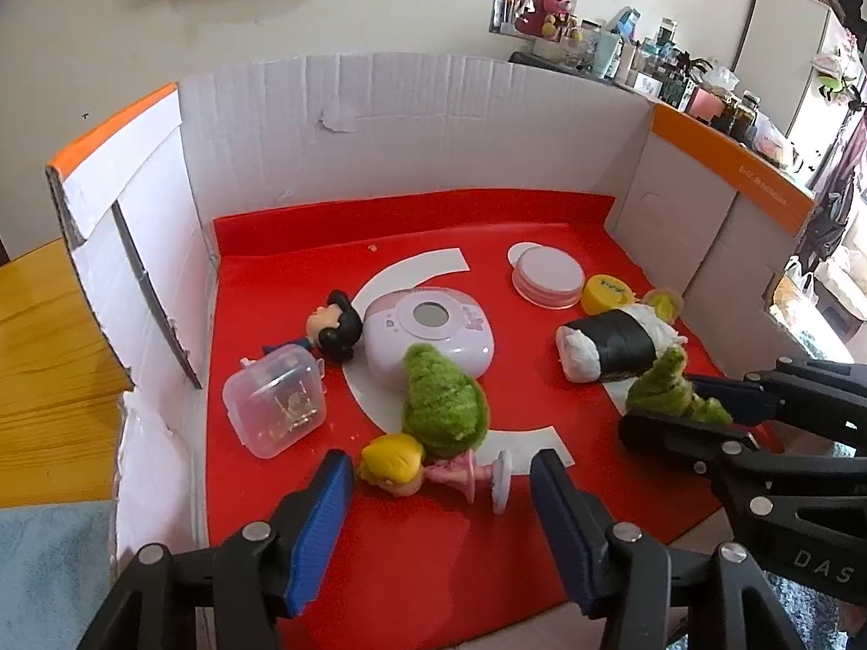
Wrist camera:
**Question:** What is the depth value of the round pale pink gadget near 550,279 in inches? Tell me briefly.
**Answer:** Approximately 7.6 in.

**Question:** Which one is closer up, the yellow lid near 605,293 or the doll near 333,327? Answer in a sentence.
**Answer:** That would be the doll.

**Question:** How wide does the hand have to open to take the round pale pink gadget near 550,279 in inches? Answer in a sentence.
**Answer:** My estimate is 1.5 in.

**Question:** Report the point-to-point distance between the doll near 333,327 and the yellow lid near 605,293. (in inches) Tell me briefly.
**Answer:** About 5.4 in, straight-line.

